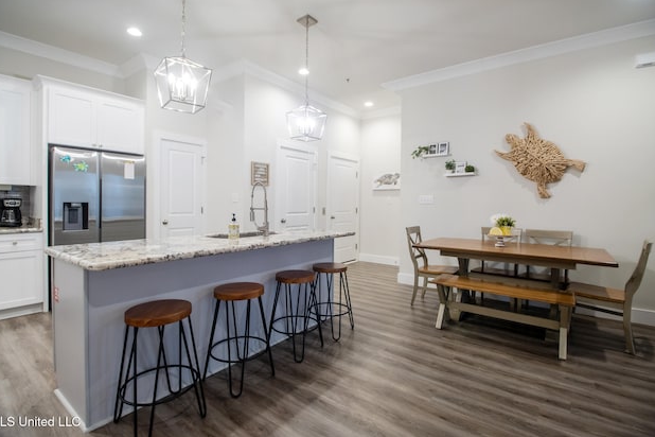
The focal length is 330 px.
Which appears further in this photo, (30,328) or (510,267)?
(510,267)

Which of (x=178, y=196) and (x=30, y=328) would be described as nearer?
(x=30, y=328)

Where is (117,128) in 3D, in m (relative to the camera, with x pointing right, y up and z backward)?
(-2.61, 1.11, -4.04)

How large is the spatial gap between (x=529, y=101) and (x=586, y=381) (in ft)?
10.3

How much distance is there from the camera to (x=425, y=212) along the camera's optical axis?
4.79m

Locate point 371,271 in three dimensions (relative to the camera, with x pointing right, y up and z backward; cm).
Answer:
(79, -94, -589)

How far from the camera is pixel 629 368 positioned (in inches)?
100

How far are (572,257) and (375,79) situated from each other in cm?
348

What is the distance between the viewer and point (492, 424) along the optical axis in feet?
6.19

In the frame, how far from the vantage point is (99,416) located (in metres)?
1.82

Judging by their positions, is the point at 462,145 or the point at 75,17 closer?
the point at 75,17

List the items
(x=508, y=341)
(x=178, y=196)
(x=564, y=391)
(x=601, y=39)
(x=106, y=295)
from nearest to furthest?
(x=106, y=295) → (x=564, y=391) → (x=508, y=341) → (x=601, y=39) → (x=178, y=196)

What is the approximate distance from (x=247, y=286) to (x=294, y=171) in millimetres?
3177

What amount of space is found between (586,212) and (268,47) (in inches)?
164

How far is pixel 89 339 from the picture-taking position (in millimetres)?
1773

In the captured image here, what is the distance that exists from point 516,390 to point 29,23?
18.4ft

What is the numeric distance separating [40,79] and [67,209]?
143cm

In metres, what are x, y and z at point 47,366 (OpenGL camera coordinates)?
(-2.08, -1.10, -2.43)

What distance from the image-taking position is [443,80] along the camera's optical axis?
15.1ft

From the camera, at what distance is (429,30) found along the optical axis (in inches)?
139

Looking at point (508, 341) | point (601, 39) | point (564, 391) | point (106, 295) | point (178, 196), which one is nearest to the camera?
point (106, 295)

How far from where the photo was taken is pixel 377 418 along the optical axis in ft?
6.32

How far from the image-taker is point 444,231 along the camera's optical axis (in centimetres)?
463
